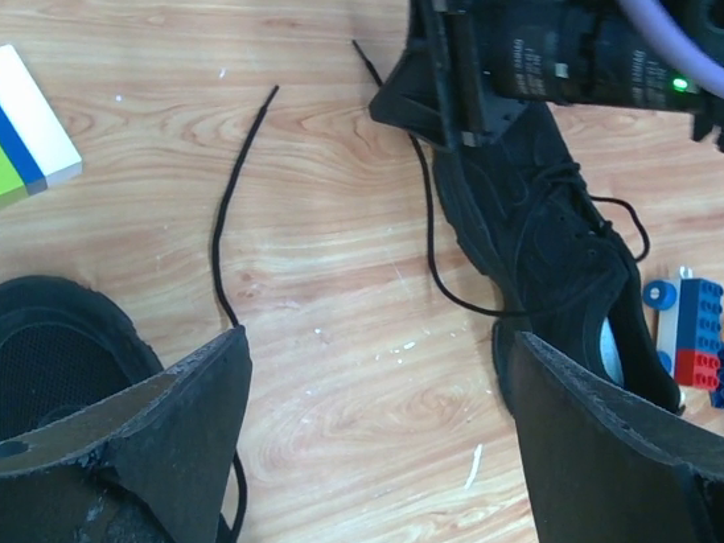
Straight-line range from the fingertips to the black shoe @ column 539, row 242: 25.5 cm.
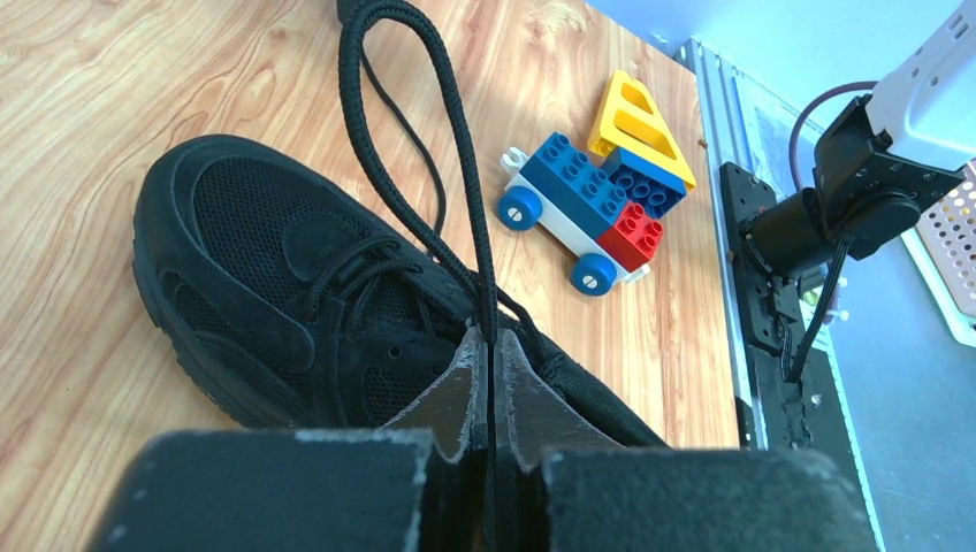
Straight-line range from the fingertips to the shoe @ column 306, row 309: 6.3 cm.
